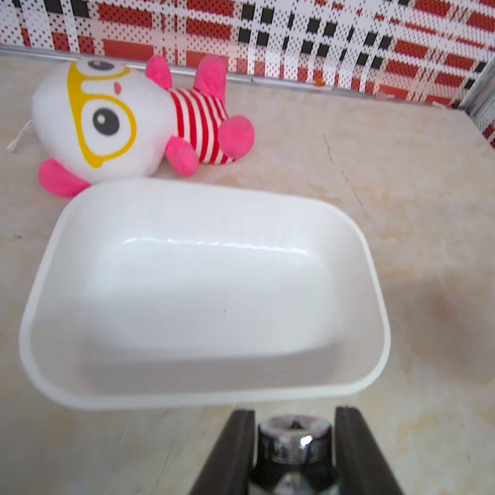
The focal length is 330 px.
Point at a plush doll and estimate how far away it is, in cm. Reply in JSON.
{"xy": [111, 115], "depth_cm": 28.5}
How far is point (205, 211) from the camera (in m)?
0.30
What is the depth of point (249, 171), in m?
0.41
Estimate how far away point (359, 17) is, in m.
0.55
